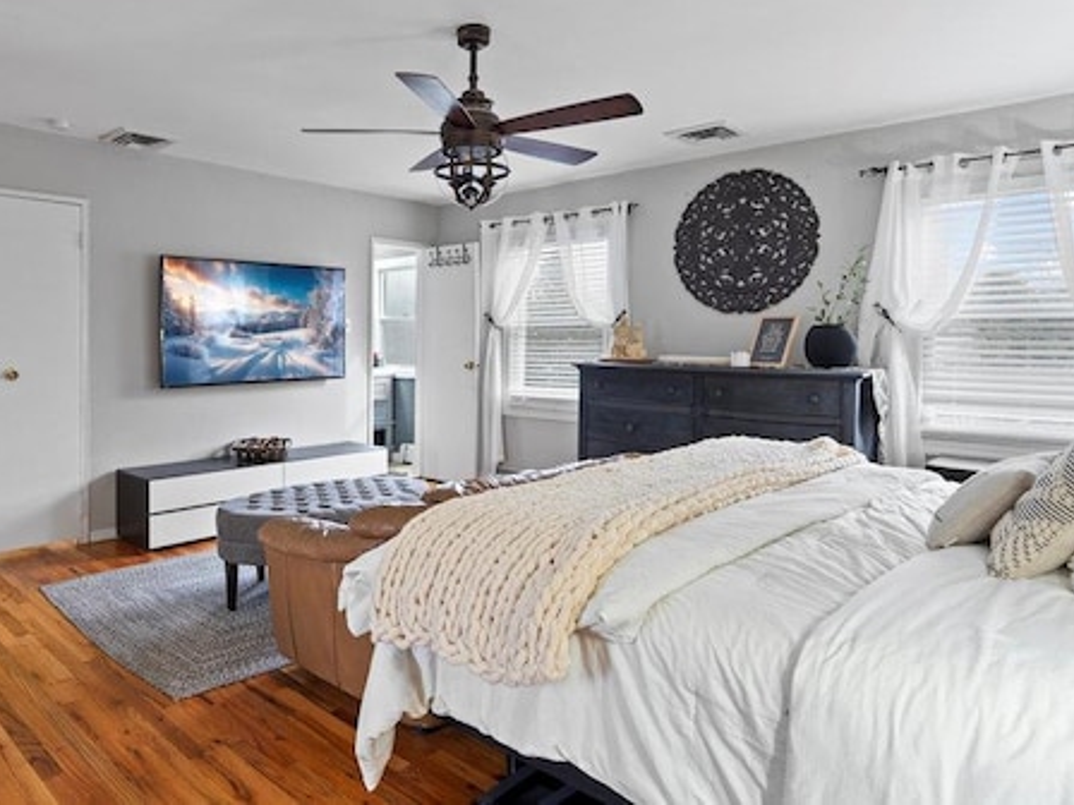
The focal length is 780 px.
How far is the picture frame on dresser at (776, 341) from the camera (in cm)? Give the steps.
Edge pixels: (774, 315), (774, 366)
True span: about 30.8 cm
Span in pixels = 366 - 315 = 51 px
Distance = focal length * true span / span in pixels = 780 * 30.8 / 51 = 471.1 cm
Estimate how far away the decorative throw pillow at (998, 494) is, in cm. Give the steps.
Edge pixels: (928, 546), (1056, 455)
True span: about 38.6 cm
Span in pixels = sqrt((1056 - 928)^2 + (546 - 455)^2) = 157 px
Distance = focal length * true span / span in pixels = 780 * 38.6 / 157 = 191.8 cm
